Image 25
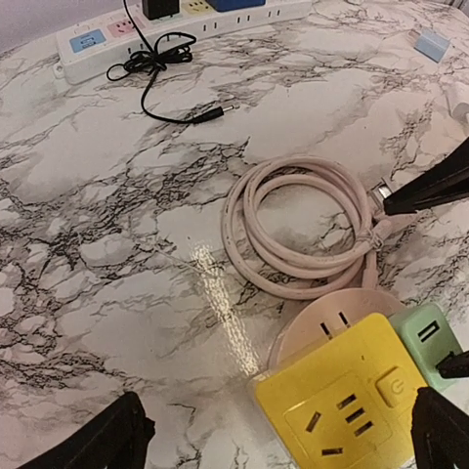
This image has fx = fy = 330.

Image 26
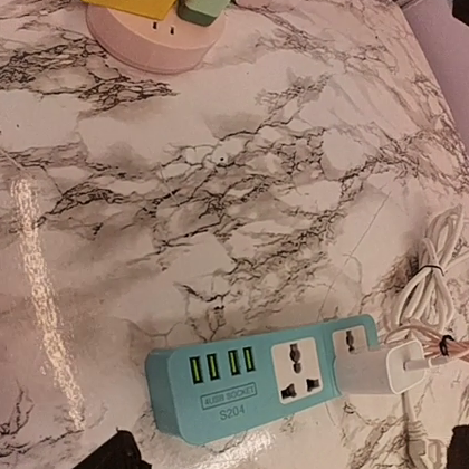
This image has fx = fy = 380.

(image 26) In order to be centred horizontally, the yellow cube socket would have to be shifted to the right.
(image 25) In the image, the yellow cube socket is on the right.
